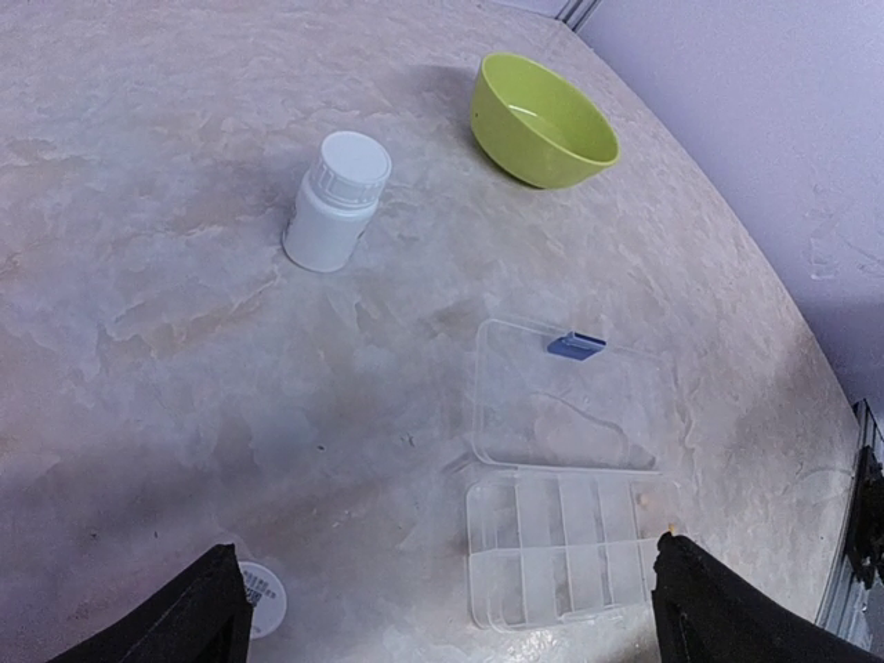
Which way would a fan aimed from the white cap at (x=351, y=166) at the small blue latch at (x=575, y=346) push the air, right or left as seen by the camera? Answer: Right
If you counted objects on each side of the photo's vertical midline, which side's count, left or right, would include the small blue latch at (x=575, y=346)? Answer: Right
